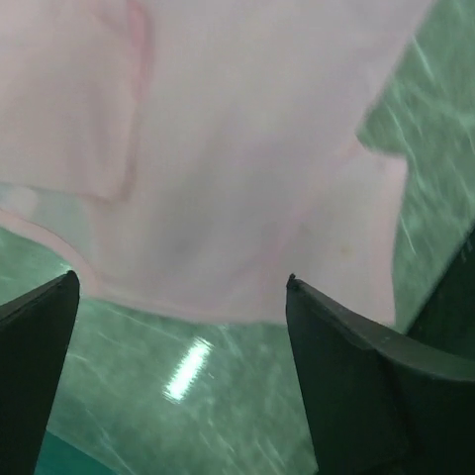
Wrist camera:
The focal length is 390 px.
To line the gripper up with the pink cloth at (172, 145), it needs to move 1.6 cm to the left.
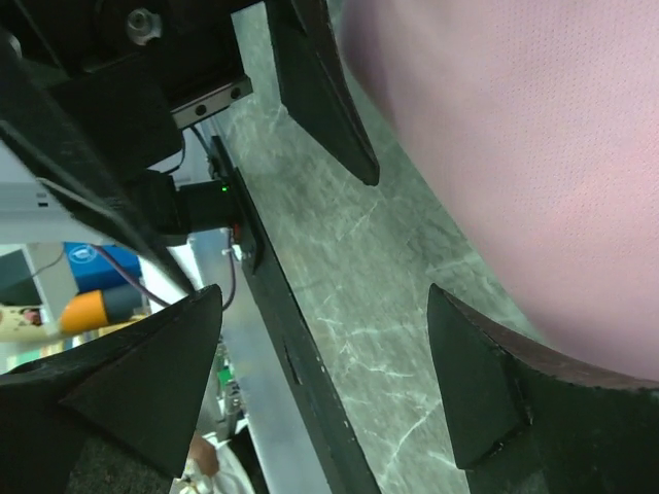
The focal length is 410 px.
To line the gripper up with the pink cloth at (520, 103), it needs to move 7.1 cm to the right.
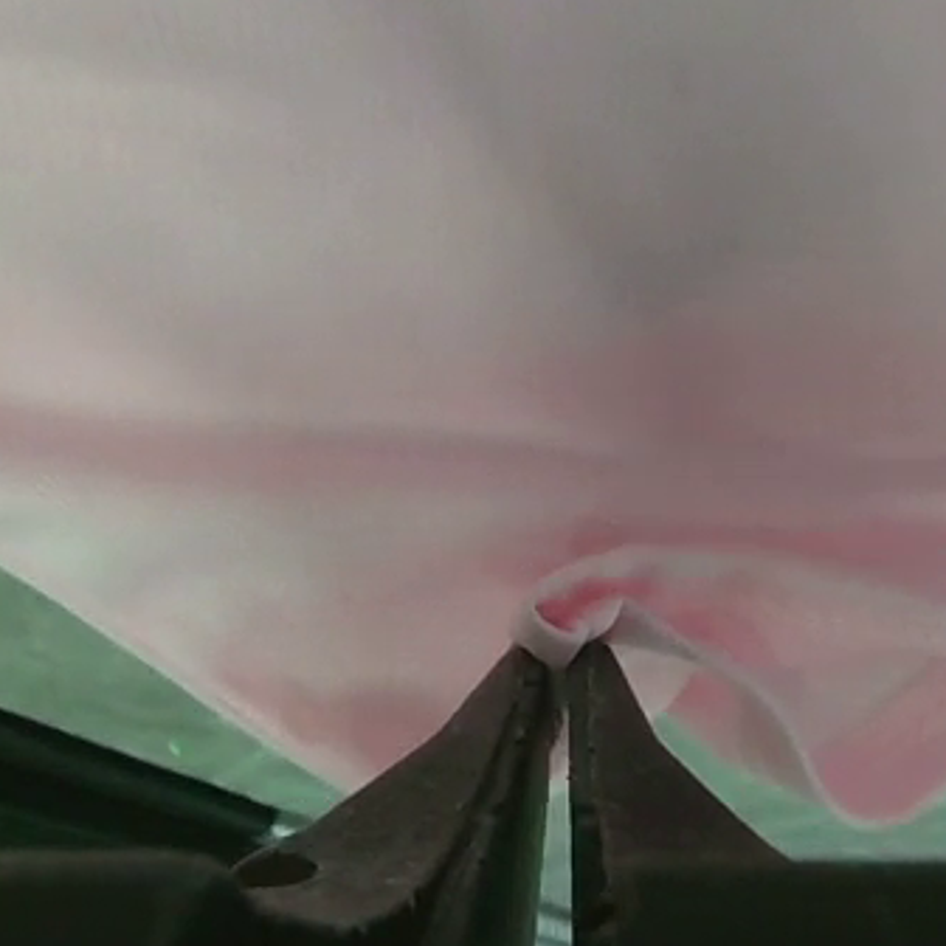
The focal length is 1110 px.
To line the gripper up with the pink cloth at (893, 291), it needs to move 4.4 cm to the right.
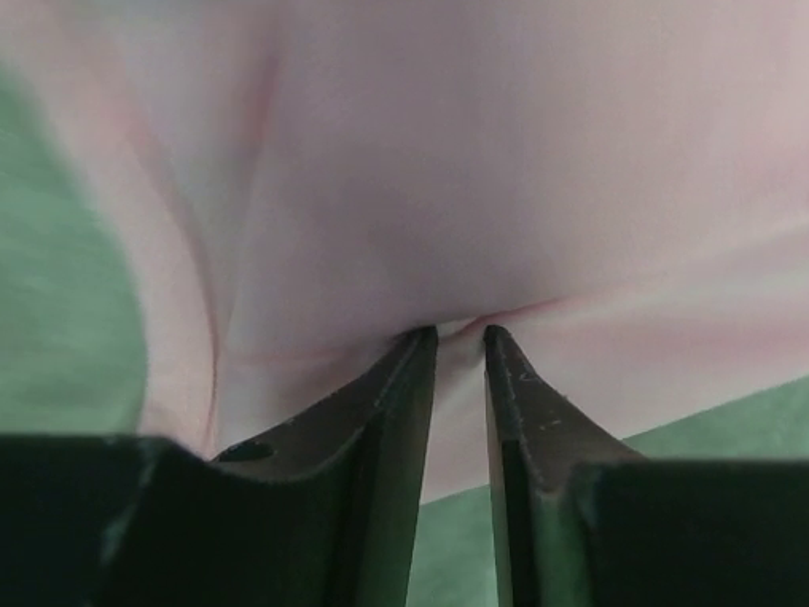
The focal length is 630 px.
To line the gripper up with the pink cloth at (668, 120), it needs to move 4.7 cm to the right.
